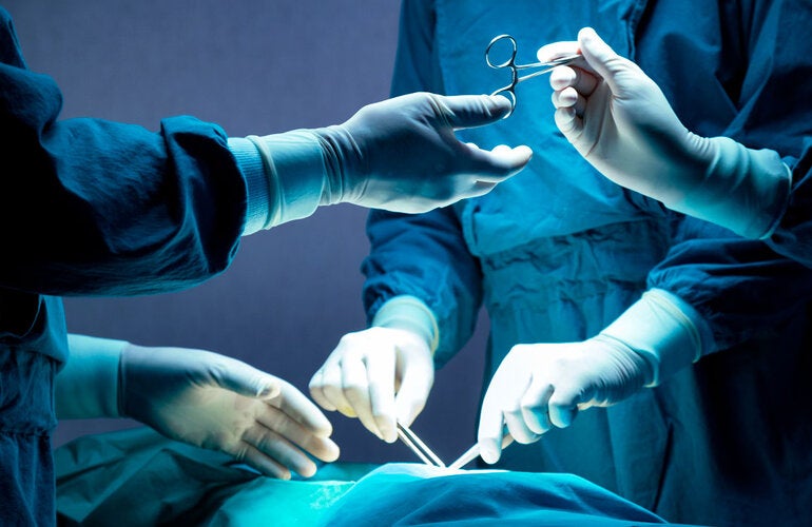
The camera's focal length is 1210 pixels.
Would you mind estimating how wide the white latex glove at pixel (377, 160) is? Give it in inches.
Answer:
About 3.5 inches.
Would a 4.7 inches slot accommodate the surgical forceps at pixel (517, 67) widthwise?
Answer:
Yes.
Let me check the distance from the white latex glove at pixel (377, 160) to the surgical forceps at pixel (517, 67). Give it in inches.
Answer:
About 6.2 inches.
